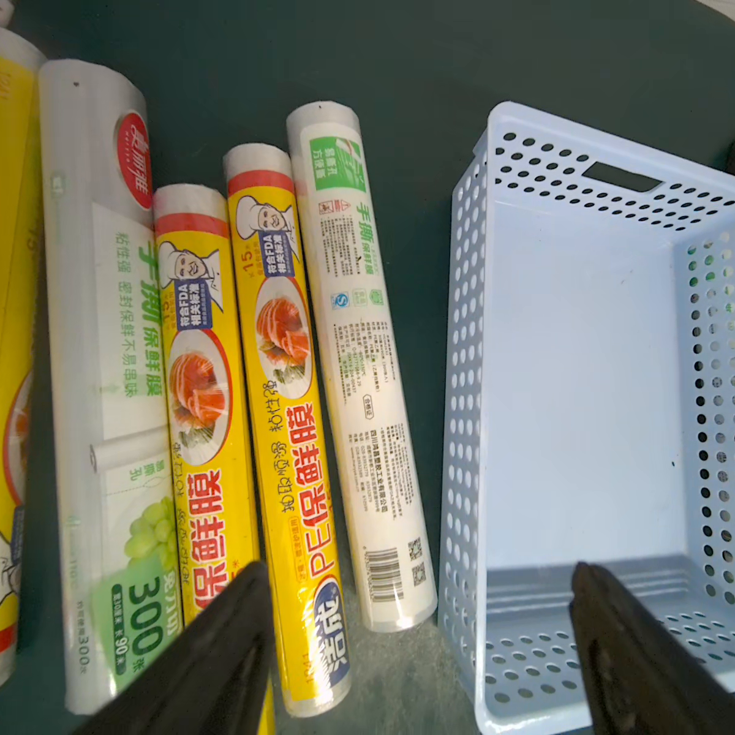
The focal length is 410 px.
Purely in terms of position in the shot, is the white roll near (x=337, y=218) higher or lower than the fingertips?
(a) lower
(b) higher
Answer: b
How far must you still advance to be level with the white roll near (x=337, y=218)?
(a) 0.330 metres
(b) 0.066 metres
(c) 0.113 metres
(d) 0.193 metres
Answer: d
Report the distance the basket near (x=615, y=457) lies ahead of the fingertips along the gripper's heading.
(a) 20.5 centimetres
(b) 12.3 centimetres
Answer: a
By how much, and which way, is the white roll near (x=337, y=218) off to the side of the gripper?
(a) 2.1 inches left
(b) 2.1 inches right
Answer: a
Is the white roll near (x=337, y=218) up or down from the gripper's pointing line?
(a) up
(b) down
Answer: a
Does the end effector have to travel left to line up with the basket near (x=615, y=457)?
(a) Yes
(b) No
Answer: b
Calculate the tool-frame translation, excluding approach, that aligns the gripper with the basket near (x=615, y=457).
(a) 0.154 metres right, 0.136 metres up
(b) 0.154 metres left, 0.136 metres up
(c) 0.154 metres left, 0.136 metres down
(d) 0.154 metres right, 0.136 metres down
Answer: d
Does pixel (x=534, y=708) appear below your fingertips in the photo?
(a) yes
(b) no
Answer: a
